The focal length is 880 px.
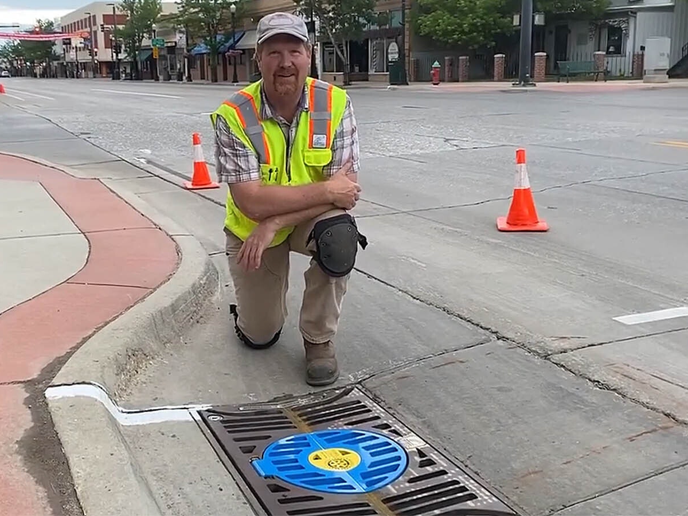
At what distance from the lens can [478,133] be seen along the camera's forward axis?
15.2 m

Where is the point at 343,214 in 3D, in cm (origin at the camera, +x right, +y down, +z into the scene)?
(0, -20, 410)

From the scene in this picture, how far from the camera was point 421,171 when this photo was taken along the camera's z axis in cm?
1098

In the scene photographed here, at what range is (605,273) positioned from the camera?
6009 mm

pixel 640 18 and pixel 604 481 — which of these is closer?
pixel 604 481

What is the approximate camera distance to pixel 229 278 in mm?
6086

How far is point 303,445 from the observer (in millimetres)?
3520

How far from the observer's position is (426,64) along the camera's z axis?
4943cm

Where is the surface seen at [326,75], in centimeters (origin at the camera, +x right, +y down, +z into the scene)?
(-106, -1095, 5312)

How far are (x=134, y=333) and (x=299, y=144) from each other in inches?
48.4

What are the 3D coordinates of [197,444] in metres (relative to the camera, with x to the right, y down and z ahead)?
(-0.59, 0.75, 3.55)

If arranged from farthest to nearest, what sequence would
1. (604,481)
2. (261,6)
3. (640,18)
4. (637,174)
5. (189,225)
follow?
(261,6) > (640,18) > (637,174) > (189,225) > (604,481)

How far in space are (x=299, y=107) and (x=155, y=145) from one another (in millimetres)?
11682

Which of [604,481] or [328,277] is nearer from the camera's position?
[604,481]

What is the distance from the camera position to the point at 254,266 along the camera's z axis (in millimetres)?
4138

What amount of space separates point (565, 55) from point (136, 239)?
143ft

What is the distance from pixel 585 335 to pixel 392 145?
9410mm

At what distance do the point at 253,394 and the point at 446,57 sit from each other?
152 ft

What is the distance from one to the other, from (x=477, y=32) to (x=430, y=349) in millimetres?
42503

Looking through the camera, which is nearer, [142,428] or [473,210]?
[142,428]

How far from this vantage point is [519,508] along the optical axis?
305 centimetres

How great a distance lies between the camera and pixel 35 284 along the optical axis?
5317 mm

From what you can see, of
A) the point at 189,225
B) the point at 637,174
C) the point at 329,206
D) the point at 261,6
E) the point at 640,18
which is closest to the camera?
the point at 329,206
